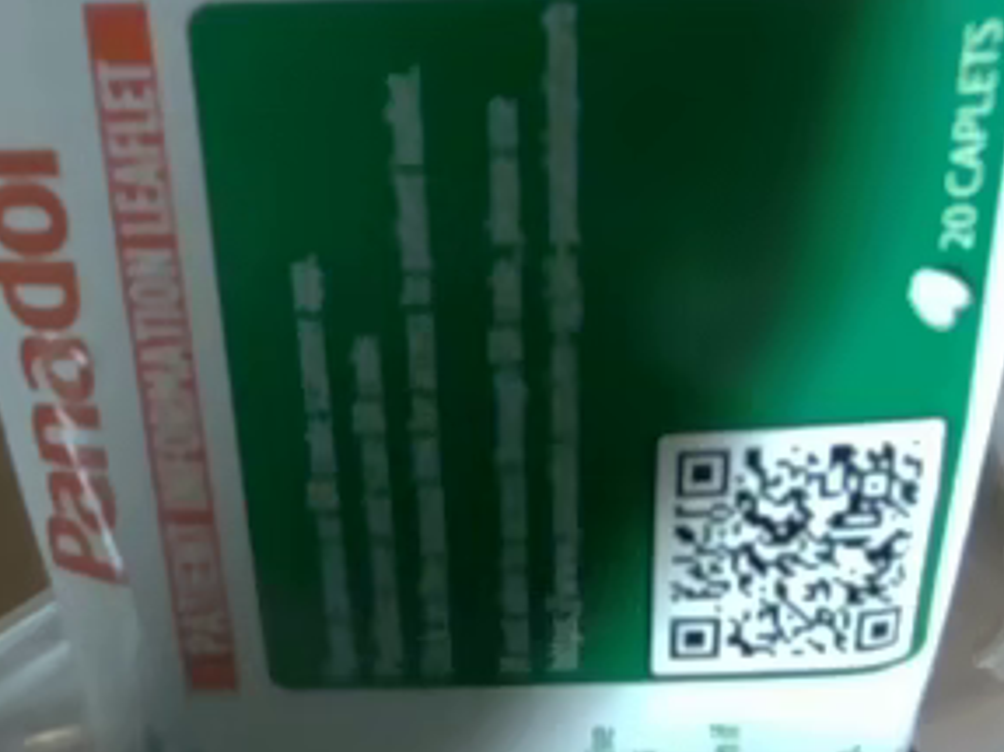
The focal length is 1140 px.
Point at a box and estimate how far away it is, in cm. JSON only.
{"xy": [484, 187], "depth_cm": 4.8}
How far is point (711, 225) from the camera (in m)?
0.049
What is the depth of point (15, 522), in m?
0.432
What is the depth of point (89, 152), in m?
0.049
